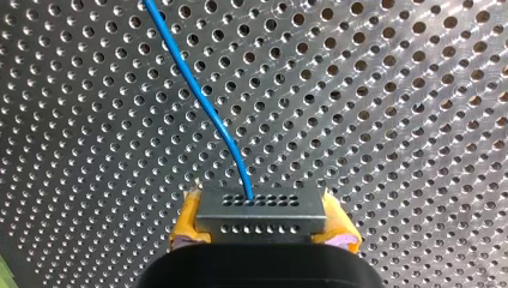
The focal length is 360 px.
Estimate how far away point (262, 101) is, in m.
0.291
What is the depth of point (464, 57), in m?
0.255
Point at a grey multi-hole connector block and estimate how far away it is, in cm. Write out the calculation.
Pixel: (277, 219)
Edge pixels: (197, 214), (325, 214)
Size in pixels = 325 - 197 = 128 px
True size ~ 4.1 cm
Depth = focal length * true size / size in pixels = 360 * 4.1 / 128 = 11.5 cm
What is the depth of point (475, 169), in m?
0.298
